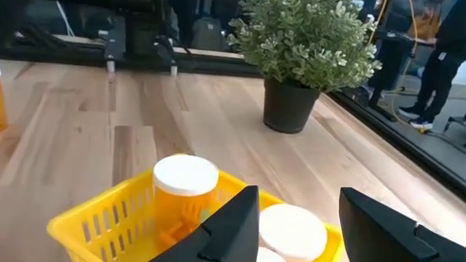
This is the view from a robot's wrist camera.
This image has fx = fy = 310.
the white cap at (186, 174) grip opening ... 4 cm
